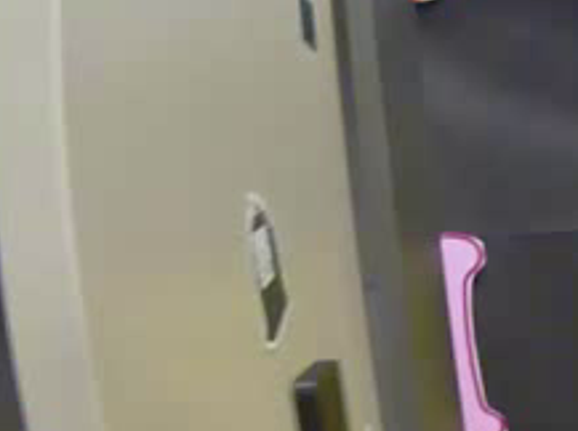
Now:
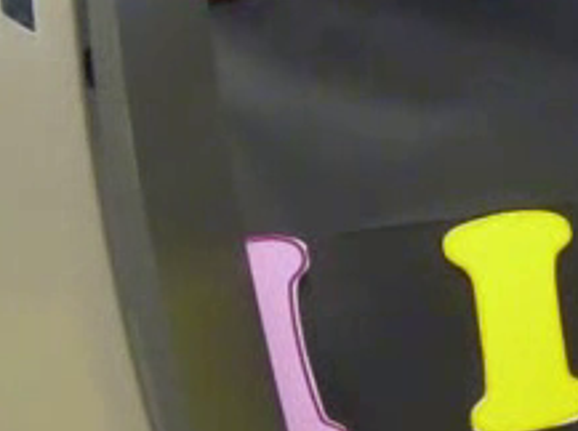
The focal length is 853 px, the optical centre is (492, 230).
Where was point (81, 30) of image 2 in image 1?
[341, 49]
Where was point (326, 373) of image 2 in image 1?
[491, 364]
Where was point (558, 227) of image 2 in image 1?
out of view
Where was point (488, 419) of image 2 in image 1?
out of view
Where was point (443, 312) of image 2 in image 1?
out of view
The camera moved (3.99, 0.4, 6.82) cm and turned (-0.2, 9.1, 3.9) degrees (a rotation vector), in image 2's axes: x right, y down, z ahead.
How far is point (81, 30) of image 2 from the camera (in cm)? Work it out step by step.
Match in image 1: (341, 49)
Lens distortion: too large to triangulate
Depth by eye ≈ 40.3 cm
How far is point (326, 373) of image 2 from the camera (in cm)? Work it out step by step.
Match in image 1: (491, 364)
Lens distortion: too large to triangulate
Depth by eye ≈ 100.6 cm
